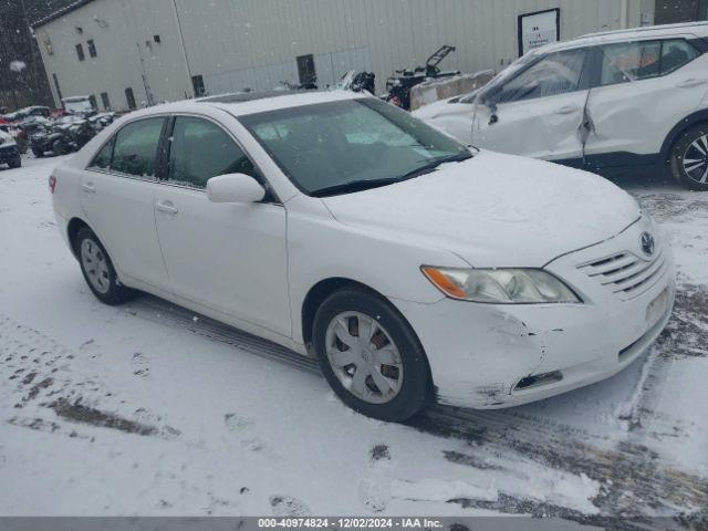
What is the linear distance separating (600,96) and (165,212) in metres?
4.66

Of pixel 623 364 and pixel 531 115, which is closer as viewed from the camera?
pixel 623 364

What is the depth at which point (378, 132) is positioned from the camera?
3752 mm

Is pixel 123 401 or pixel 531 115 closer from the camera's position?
pixel 123 401

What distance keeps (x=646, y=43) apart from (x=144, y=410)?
5.83 m

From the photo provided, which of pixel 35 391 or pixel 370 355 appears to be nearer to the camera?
pixel 370 355

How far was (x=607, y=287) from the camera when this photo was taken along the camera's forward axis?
8.33 feet

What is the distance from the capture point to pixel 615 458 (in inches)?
99.0

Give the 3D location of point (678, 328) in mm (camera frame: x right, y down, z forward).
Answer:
(1948, 375, 3455)

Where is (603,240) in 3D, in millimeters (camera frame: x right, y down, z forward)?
(1151, -115, 2658)

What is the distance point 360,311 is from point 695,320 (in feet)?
7.17

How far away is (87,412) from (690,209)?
17.7 feet

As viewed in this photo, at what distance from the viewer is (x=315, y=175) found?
126 inches

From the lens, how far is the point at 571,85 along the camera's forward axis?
245 inches

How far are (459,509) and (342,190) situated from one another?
5.43ft

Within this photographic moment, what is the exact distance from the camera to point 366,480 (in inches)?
102

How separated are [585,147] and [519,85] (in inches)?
40.1

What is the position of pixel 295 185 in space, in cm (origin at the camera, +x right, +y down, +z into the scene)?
(-31, -43, 312)

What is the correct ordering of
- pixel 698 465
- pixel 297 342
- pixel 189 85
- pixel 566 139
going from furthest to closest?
pixel 189 85 → pixel 566 139 → pixel 297 342 → pixel 698 465

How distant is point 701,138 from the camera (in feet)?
18.8

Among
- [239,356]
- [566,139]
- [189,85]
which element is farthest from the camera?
[189,85]

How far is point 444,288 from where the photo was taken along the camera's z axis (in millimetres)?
2492

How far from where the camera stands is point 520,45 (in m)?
14.2
